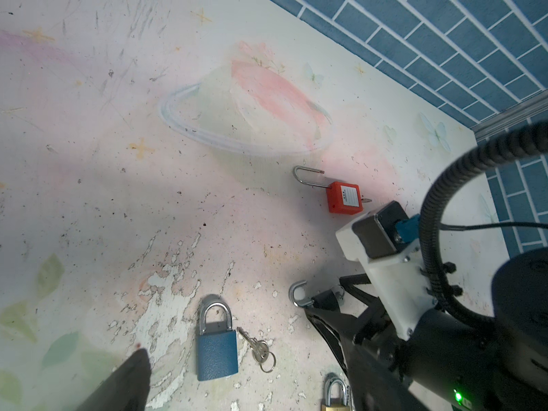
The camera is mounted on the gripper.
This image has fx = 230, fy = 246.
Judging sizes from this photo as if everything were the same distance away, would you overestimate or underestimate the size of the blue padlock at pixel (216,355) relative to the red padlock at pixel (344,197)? overestimate
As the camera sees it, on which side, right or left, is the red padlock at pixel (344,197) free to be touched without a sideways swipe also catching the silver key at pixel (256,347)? right
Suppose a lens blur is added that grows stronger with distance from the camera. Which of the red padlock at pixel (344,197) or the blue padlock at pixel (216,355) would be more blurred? the red padlock
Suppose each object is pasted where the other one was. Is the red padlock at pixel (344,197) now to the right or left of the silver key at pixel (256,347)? left
